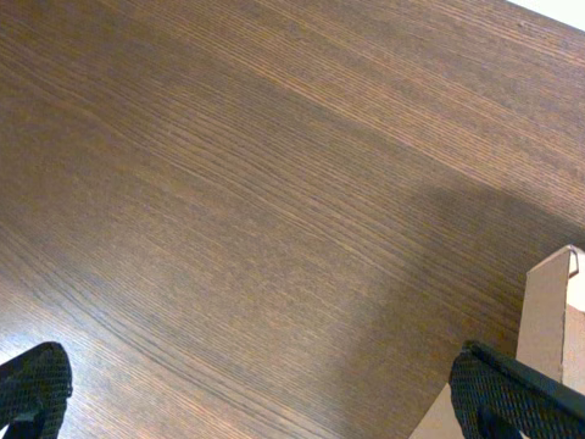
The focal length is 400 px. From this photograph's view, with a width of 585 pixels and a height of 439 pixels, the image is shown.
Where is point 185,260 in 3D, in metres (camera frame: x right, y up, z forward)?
(-0.096, -0.037, 0.350)

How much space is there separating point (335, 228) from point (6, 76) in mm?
357

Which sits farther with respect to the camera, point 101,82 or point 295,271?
point 101,82

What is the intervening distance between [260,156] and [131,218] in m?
0.132

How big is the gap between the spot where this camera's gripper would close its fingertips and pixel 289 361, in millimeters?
259

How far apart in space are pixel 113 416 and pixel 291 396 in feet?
0.531

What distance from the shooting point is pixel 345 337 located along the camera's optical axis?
33.8cm

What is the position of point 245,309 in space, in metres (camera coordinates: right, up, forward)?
(-0.042, -0.078, 0.344)

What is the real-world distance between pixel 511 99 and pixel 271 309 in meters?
0.271

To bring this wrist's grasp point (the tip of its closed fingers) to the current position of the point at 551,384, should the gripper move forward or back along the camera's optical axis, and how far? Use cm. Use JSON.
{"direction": "back", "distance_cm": 2.3}

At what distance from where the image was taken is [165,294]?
349 millimetres

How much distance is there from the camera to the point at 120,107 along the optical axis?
1.199ft

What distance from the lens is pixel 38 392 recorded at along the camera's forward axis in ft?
0.258

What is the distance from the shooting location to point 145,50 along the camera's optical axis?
0.368 meters

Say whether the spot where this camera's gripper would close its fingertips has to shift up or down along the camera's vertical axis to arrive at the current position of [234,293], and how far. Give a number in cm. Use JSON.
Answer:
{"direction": "down", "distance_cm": 3.1}

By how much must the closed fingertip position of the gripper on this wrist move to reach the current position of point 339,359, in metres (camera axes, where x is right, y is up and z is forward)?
(0.046, -0.084, 0.242)

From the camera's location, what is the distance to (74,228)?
359mm

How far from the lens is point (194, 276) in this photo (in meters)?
0.349

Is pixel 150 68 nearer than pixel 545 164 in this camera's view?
No

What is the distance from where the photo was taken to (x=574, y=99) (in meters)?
0.342

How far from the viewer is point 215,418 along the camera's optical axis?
1.111ft

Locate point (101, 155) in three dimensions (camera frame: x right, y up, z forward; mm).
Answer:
(-181, 61, 363)

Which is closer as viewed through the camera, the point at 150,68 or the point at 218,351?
the point at 218,351

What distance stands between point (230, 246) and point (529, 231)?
0.822 ft

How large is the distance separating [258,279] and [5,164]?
27.4 centimetres
